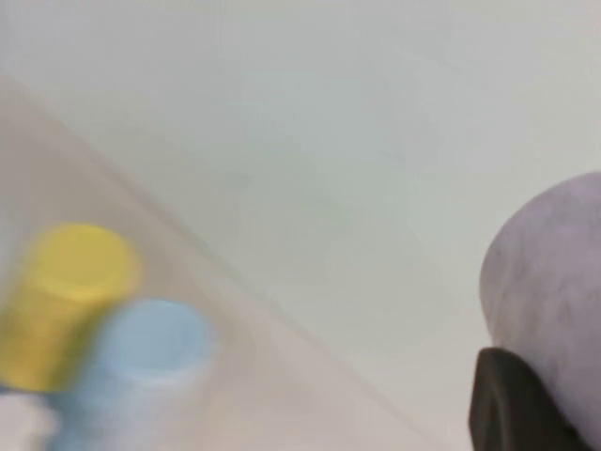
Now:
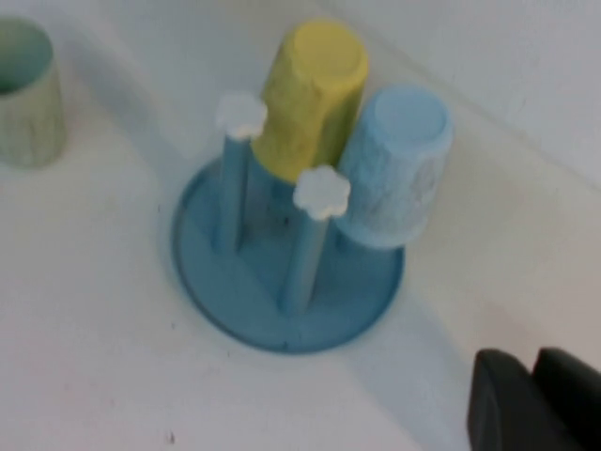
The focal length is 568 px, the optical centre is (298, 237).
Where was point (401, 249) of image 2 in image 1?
out of view
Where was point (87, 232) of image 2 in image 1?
out of view
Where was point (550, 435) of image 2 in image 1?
on the gripper
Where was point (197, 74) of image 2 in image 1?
out of view
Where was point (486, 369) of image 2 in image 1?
on the gripper
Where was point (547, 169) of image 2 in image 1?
[340, 389]
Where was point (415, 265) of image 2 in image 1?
out of view
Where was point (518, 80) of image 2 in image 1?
[316, 293]
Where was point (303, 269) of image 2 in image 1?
out of view
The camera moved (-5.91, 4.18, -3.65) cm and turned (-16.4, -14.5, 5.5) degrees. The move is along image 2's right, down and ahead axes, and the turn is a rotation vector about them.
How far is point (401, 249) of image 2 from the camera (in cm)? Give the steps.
In image 1: out of view, so can't triangulate
Depth ≈ 46.3 cm
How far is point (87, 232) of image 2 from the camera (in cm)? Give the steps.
In image 1: out of view, so can't triangulate
Depth ≈ 43.5 cm
